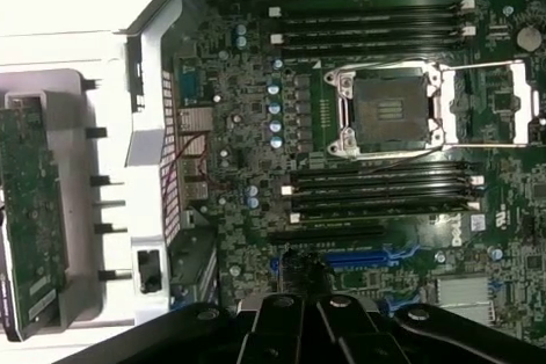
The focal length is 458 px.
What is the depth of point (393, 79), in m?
0.36
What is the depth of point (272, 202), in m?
0.36
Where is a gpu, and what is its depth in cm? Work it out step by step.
Location: (29, 216)
Opposite edges: (28, 96), (32, 332)
Span in pixels = √((32 − 28)² + (332 − 96)²) = 236 px
True span ≈ 16.4 cm
Distance = focal length × true span / span in pixels = 458 × 16.4 / 236 = 31.8 cm
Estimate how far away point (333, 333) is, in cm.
9.5
